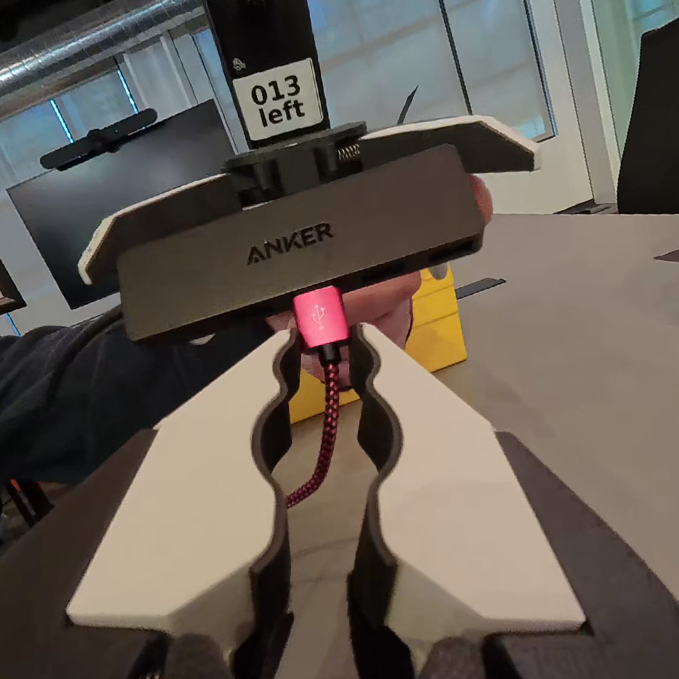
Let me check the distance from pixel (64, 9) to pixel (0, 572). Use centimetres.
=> ~563.6 centimetres
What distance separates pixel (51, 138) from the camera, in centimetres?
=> ~502.7 centimetres
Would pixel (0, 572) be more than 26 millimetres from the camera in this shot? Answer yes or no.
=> yes
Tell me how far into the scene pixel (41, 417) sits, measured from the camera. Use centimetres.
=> ~35.4 centimetres
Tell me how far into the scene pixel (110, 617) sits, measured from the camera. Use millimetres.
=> ~59 millimetres
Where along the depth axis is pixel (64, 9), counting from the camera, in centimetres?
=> ~442.8 centimetres
